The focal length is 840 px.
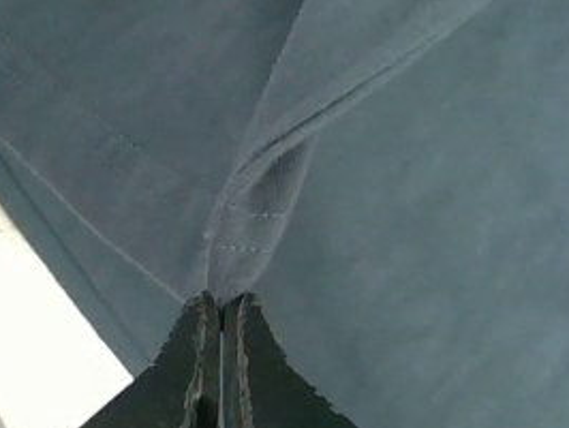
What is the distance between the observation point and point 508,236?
1.026ft

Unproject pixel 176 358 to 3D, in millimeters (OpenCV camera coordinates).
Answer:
(-14, 19, 111)

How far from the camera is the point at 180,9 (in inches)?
9.87

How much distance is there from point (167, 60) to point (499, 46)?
11.9 centimetres

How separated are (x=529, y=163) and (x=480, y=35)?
5.1cm

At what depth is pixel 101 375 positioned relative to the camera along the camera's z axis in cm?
28.6

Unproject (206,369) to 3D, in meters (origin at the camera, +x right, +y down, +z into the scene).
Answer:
(-0.010, 0.020, 0.108)

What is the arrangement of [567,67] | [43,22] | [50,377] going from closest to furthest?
[43,22] → [50,377] → [567,67]

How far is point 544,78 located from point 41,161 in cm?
17.6

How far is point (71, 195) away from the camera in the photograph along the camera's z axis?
248 mm

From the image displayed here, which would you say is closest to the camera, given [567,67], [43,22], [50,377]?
[43,22]

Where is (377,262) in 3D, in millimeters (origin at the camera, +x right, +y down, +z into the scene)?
(33, 17, 302)

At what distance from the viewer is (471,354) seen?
0.321 meters

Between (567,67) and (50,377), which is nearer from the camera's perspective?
(50,377)

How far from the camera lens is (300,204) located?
0.948ft

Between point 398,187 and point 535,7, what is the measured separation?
0.078 m

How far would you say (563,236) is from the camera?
12.54 inches

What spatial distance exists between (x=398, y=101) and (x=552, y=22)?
62 millimetres

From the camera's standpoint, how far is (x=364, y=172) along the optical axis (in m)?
0.293

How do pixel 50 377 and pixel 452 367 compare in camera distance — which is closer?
pixel 50 377

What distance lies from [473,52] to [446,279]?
82 millimetres

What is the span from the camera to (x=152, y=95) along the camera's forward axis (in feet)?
0.816
